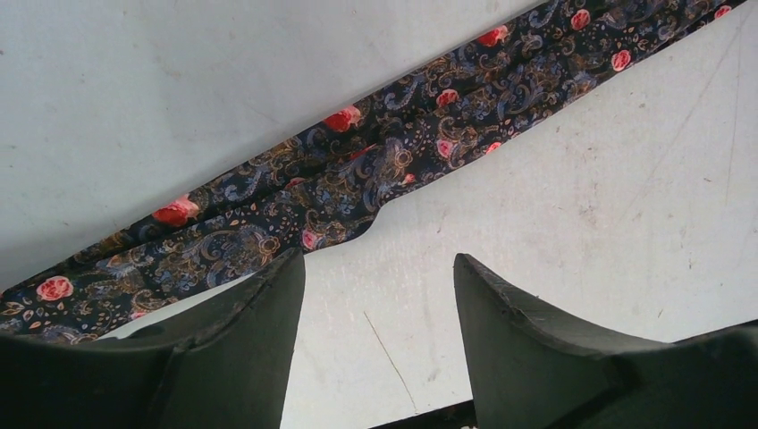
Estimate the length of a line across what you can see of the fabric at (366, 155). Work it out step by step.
Actual size ≈ 5.0 cm
Endpoints: (342, 110), (390, 199)
Apparent size = √((390 - 342)² + (199 - 110)²) = 101 px
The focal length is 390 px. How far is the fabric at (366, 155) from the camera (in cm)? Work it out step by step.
Distance = focal length × actual size / apparent size = 390 × 5.0 / 101 = 19.3 cm
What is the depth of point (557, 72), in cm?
20.4
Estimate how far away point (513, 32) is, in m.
0.201
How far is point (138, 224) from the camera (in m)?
0.174
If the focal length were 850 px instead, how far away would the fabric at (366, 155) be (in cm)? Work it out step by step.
Distance = focal length × actual size / apparent size = 850 × 5.0 / 101 = 42.1 cm
